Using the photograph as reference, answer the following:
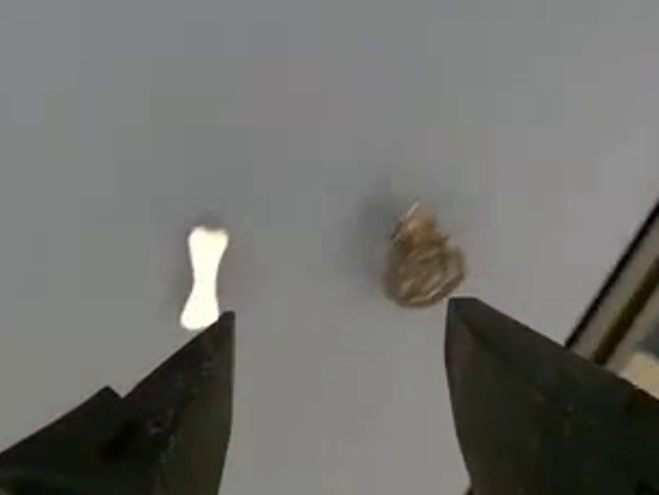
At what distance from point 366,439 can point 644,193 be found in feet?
0.346

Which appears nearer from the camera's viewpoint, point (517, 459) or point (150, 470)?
point (150, 470)

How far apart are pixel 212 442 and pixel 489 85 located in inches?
5.25

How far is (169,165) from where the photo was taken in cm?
16.4

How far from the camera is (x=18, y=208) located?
157 millimetres

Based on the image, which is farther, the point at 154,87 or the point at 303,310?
the point at 303,310

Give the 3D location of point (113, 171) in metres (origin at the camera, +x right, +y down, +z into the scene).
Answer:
(-0.051, -0.018, 0.161)

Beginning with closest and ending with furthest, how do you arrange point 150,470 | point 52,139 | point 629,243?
point 150,470
point 52,139
point 629,243

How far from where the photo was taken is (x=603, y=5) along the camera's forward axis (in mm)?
188

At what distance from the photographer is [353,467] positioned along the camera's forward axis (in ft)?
0.660

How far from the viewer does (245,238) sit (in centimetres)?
17.5

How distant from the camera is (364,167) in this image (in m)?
0.179

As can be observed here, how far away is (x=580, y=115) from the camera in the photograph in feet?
0.638

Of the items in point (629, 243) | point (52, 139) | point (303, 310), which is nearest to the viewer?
point (52, 139)

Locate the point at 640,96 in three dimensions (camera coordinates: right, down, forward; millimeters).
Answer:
(85, -42, 199)

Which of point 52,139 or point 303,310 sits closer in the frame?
point 52,139

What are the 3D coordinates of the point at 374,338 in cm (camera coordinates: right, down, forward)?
(1.1, 2.4, 19.3)

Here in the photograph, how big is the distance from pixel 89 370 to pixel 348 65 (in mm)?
99

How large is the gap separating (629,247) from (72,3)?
6.56 inches

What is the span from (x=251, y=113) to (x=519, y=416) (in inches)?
4.20

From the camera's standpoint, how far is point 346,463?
0.657ft

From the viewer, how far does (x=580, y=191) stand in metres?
0.201

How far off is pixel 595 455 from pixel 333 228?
0.383ft
